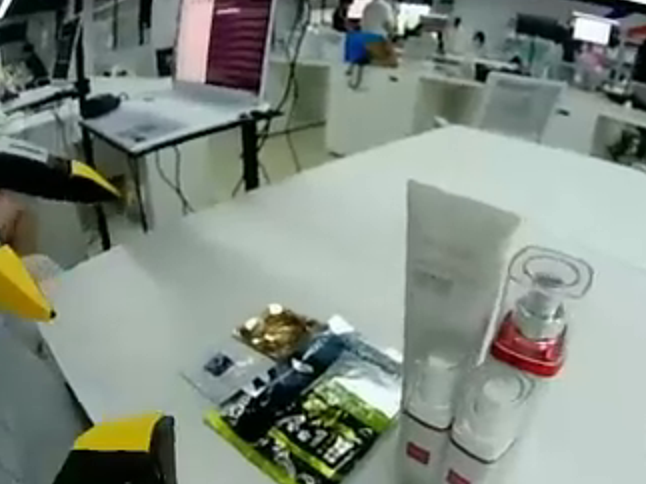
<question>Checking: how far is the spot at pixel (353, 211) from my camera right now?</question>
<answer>63.9 cm</answer>
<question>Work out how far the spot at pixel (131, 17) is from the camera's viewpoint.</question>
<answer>409.0 cm</answer>
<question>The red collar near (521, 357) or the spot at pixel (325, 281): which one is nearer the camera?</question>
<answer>the red collar near (521, 357)</answer>
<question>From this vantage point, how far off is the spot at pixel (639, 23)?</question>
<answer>345.0 cm</answer>
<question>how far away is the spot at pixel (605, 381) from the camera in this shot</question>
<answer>30.1 cm</answer>
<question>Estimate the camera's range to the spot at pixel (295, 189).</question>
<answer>72.2 cm</answer>
